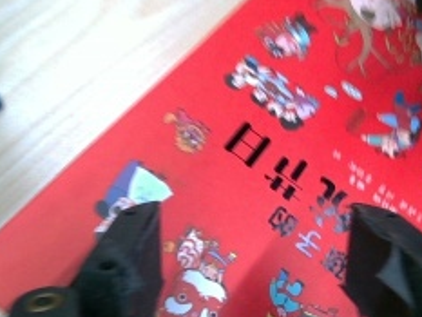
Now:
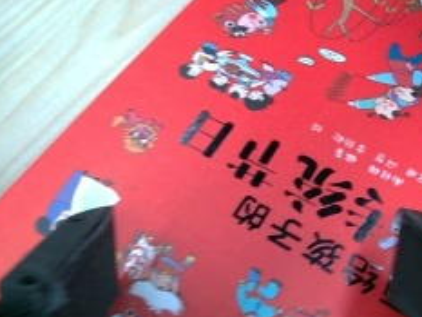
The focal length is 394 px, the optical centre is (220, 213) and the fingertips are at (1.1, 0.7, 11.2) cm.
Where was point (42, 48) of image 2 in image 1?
[63, 11]
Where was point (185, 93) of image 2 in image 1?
[230, 102]
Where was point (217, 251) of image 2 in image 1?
[255, 251]
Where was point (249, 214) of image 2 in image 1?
[280, 222]
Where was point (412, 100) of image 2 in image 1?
[408, 144]
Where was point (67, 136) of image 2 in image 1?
[123, 125]
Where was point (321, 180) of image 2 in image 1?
[337, 201]
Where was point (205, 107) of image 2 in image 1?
[247, 119]
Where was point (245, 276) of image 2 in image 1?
[276, 275]
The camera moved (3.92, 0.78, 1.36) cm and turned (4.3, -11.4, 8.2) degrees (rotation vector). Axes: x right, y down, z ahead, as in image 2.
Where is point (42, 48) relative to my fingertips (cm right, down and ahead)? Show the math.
In image 1: (63, 11)
Lens distortion: small
Corrected for the turn = (63, 11) rotated by (-4.3, 11.4, -8.2) degrees = (129, 74)
Parallax in x = 129 - 42 = 87 px
Pixels from centre = 129 - 220 = -91 px
Depth = (focal length * move right - pixels from centre * move ahead) / parallax = (394 * 3.92 - (-91) * 1.36) / 87 = (1544.48 - (-123.76)) / 87 = 1668.24 / 87 = 19.2 cm
Right of the camera = (x - centre x) * depth / focal length = (42 - 220) * 19.2 / 394 = -8.7 cm
Down from the camera = (y - centre y) * depth / focal length = (48 - 213) * 19.2 / 394 = -8.0 cm
Offset = (right, down, depth) - fingertips = (-8.7, -8.0, 19.2) - (1.1, 0.7, 11.2) = (-9.8, -8.7, 8.0) cm
Is that point where the fingertips would close? no
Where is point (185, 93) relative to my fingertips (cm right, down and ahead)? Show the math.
In image 1: (230, 102)
Lens distortion: small
Corrected for the turn = (230, 102) rotated by (-4.3, 11.4, -8.2) degrees = (295, 125)
Parallax in x = 295 - 185 = 110 px
Pixels from centre = 295 - 220 = 75 px
Depth = (focal length * move right - pixels from centre * move ahead) / parallax = (394 * 3.92 - 75 * 1.36) / 110 = (1544.48 - 102) / 110 = 1442.48 / 110 = 13.1 cm
Right of the camera = (x - centre x) * depth / focal length = (185 - 220) * 13.1 / 394 = -1.2 cm
Down from the camera = (y - centre y) * depth / focal length = (93 - 213) * 13.1 / 394 = -4.0 cm
Offset = (right, down, depth) - fingertips = (-1.2, -4.0, 13.1) - (1.1, 0.7, 11.2) = (-2.3, -4.7, 1.9) cm
Is that point where the fingertips would close? no
